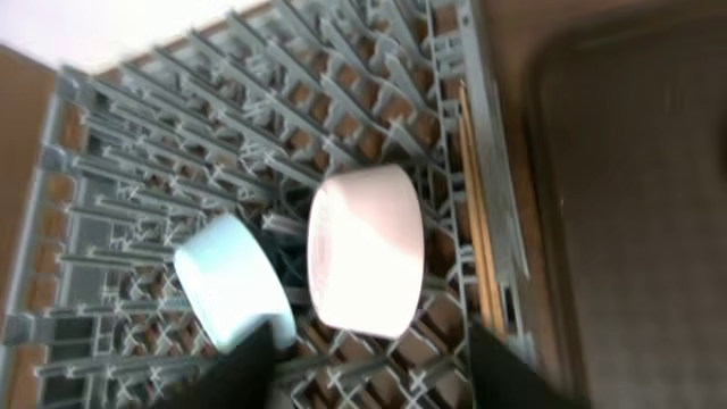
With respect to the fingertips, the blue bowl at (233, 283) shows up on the left side of the frame.
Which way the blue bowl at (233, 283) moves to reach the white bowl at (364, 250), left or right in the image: right.
